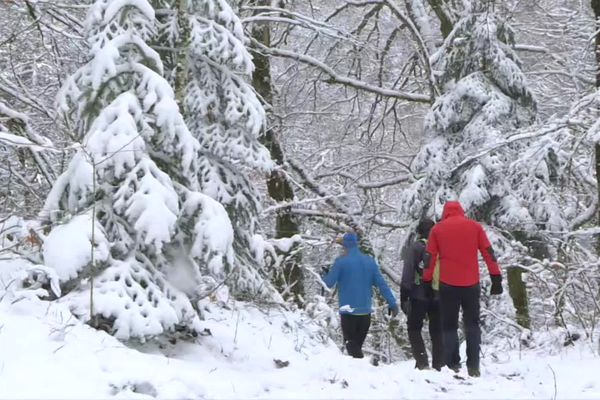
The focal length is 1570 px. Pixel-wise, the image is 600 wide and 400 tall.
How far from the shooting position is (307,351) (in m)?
16.5

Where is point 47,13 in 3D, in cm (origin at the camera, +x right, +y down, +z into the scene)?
(-328, -243, 2044)

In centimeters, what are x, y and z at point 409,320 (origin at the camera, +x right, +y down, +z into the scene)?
(130, 143, 1864)

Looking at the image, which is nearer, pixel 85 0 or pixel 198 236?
pixel 198 236

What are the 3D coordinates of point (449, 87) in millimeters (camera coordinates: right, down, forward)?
(3035, -2284, 31906)

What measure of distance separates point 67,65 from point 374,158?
14.6 metres

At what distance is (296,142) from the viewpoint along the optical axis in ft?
135

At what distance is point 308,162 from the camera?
39.4 meters

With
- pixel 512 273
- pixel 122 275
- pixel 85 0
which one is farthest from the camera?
pixel 512 273

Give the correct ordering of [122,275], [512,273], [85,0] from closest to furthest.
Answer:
[122,275] → [85,0] → [512,273]

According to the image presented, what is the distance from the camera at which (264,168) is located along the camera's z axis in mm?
17141

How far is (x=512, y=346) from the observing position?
21.4 m

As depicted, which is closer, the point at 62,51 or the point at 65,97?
the point at 65,97

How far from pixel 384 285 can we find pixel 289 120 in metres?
20.6

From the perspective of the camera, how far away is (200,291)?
611 inches

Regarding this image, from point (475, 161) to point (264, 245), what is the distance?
11.7 meters

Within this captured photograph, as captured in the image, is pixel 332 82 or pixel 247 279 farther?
pixel 332 82

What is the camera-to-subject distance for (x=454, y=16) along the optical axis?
36.0 m

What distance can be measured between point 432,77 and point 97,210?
1858cm

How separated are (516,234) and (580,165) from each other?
378 centimetres

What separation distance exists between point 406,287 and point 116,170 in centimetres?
542

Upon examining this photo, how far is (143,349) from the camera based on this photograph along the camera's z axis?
534 inches

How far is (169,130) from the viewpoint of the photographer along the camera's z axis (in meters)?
14.3
